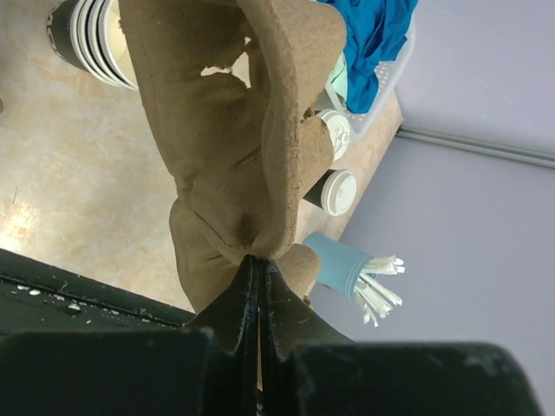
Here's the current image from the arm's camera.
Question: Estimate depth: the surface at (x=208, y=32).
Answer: Its depth is about 143 mm.

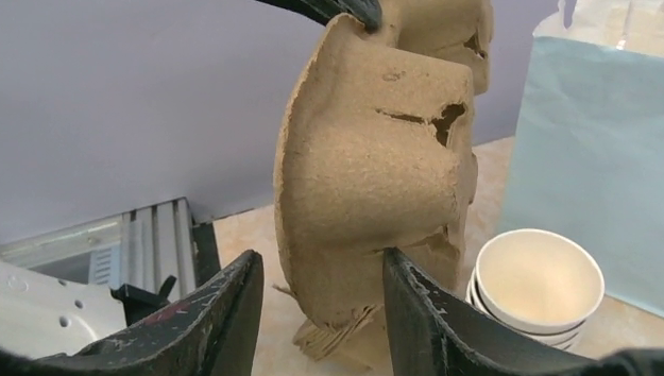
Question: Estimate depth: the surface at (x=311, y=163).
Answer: Its depth is about 134 mm.

